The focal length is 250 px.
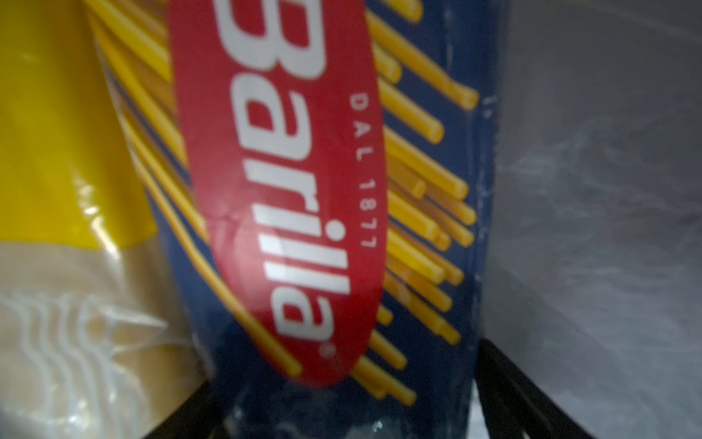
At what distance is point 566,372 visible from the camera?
0.096 m

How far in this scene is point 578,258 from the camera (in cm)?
8.2

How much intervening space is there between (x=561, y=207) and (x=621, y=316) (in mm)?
48

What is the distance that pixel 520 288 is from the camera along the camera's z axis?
0.086 m

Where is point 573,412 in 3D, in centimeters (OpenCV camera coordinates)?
(8.8, 7.7, 10.2)

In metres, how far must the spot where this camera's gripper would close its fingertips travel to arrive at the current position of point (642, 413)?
0.117

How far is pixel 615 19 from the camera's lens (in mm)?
62

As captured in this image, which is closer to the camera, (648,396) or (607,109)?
(607,109)

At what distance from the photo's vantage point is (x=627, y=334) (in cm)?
9.0

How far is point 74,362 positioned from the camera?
61 millimetres

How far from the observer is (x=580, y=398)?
99mm

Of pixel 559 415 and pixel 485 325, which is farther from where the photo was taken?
pixel 485 325

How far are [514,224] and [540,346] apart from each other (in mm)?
49

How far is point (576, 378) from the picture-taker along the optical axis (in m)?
0.097

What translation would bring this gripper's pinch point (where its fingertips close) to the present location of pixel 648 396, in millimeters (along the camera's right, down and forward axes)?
(114, 18, 2)

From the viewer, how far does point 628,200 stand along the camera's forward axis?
2.97 inches

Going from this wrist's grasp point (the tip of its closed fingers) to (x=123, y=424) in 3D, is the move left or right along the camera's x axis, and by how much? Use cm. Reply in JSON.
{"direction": "left", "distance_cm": 6.5}

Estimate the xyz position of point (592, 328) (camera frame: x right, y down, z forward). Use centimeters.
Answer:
(8.4, 3.9, 8.9)

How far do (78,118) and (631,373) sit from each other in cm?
18.6

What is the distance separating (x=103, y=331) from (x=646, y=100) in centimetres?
15.3

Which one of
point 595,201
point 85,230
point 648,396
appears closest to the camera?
point 85,230

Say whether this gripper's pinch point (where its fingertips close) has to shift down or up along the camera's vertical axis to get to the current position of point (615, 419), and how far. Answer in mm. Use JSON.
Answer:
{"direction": "down", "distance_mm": 29}

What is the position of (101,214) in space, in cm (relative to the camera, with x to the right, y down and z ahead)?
(-5.8, 0.0, 5.5)

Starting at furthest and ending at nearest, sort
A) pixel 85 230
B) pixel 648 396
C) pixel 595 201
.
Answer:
pixel 648 396 > pixel 595 201 > pixel 85 230

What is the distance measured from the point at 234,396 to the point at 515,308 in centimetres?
9.3

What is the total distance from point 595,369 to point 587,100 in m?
0.094
